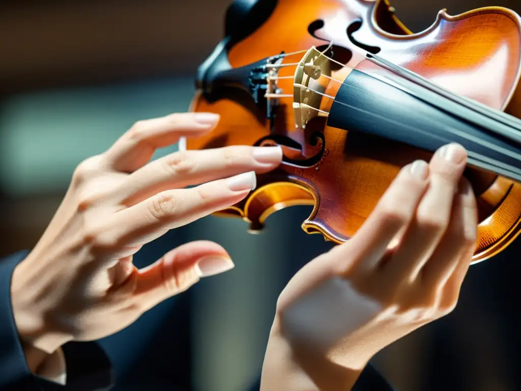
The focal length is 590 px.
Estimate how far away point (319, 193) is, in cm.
29.4
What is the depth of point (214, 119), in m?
0.35
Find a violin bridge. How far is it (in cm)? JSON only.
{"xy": [310, 86], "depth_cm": 29.8}
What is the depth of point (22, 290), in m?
0.37
